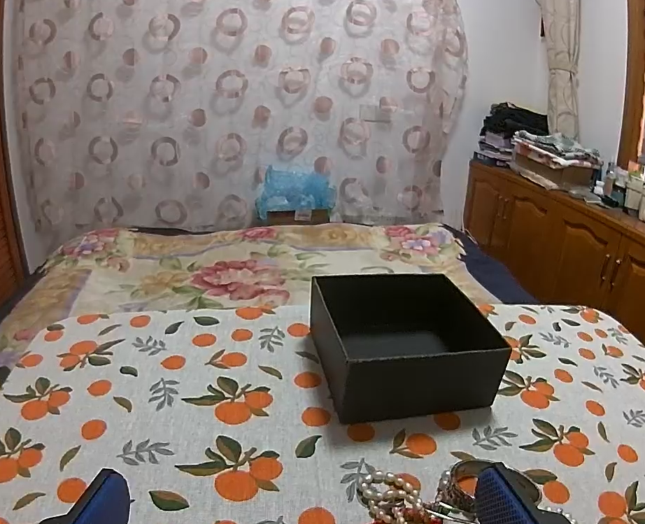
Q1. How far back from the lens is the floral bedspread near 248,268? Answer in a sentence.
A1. Looking through the camera, the floral bedspread near 248,268 is about 4.2 ft away.

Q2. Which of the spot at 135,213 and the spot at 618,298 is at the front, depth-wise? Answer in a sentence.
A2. Of the spot at 618,298 and the spot at 135,213, the one nearer the lens is the spot at 618,298.

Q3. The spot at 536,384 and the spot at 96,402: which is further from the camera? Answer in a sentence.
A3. Checking the spot at 536,384 against the spot at 96,402, the farther from the camera turns out to be the spot at 536,384.

